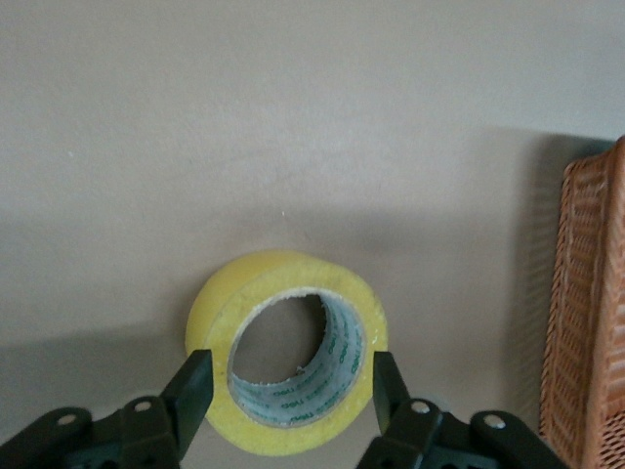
Question: Is the tape at [288, 358] less than 20 centimetres from the gripper's fingertips?
Answer: yes

